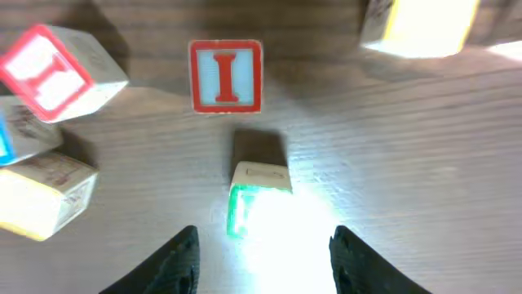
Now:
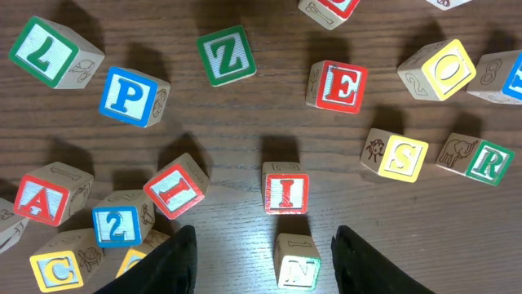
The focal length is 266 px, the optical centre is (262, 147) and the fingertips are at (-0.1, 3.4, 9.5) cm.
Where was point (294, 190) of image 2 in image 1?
[237, 71]
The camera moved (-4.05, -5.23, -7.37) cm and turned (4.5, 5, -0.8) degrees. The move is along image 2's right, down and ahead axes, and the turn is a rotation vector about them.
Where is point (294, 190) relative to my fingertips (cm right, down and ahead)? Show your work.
Same point in image 1: (237, 71)
Lens distortion: small
Without the rotation = (237, 71) rotated by (-4.5, -5, 0.8) degrees = (215, 92)
Parallax in y = 92 - 190 = -98 px
Pixels from centre = 92 - 147 = -55 px
Depth = (focal length * move down - pixels from centre * move ahead) / parallax = (266 * (-5.23) - (-55) * (-7.37)) / (-98) = (-1391.18 - 405.35) / (-98) = -1796.53 / (-98) = 18.3 cm
Right of the camera = (x - centre x) * depth / focal length = (294 - 262) * 18.3 / 266 = 2.2 cm
Down from the camera = (y - centre y) * depth / focal length = (190 - 147) * 18.3 / 266 = 3.0 cm
From the fingertips = (right, down, depth) - fingertips = (2.2, 3.0, 18.3) - (-0.1, 3.4, 9.5) = (2.3, -0.4, 8.8) cm
Is that point where the fingertips would close? no
